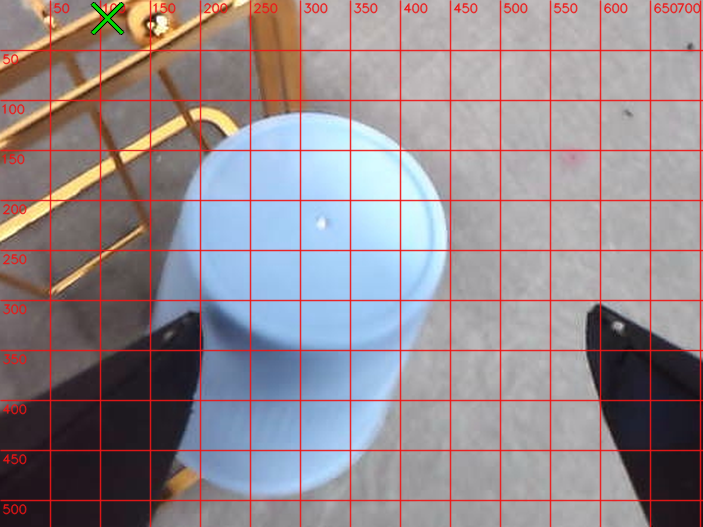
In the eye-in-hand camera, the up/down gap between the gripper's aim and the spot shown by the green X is 0.06m up.
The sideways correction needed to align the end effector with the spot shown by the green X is 0.05m to the left.
